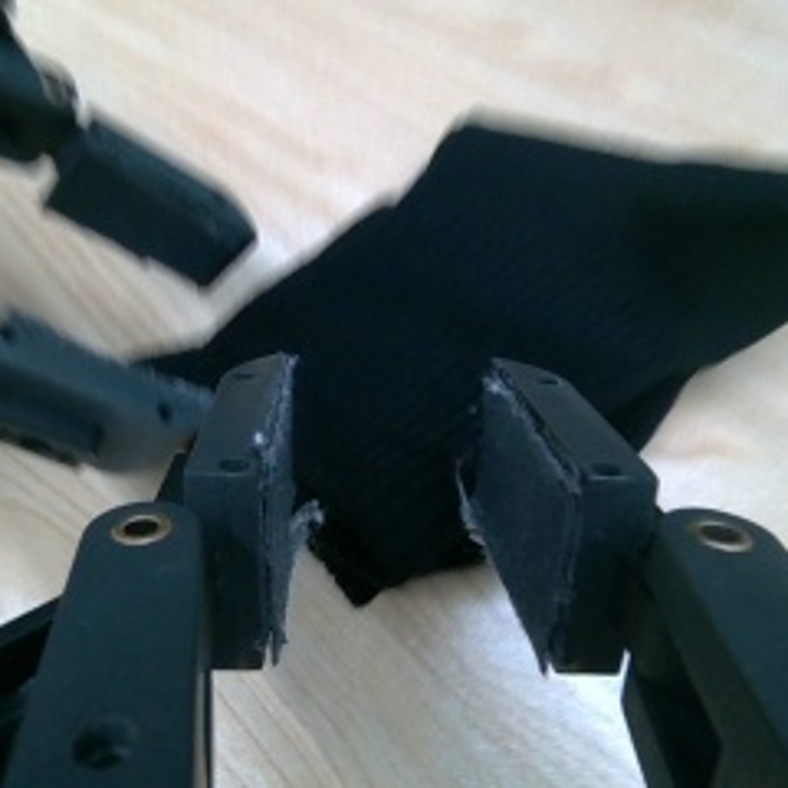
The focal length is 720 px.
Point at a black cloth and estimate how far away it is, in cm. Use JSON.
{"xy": [605, 267], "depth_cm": 16.4}
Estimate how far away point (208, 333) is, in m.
0.183
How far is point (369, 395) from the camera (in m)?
0.143
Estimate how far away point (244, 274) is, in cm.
19.3
